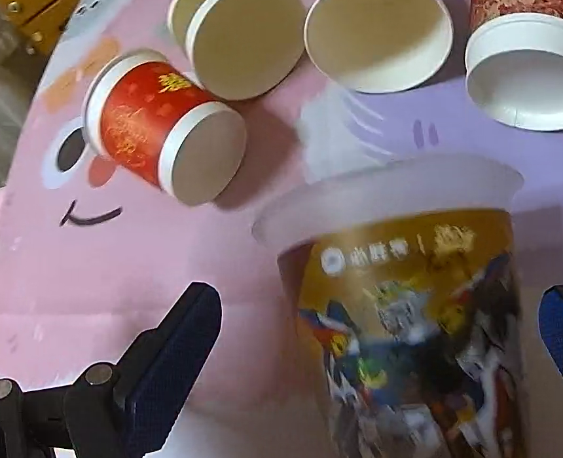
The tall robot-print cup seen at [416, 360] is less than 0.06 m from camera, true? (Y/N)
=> N.
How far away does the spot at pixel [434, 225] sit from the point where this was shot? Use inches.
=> 3.8 in.
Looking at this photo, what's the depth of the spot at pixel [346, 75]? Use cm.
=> 21.3 cm.
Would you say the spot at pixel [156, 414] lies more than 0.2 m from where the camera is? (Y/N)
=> N.
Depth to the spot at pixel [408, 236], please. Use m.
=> 0.096 m.
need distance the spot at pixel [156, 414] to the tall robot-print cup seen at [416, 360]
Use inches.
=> 2.5 in.
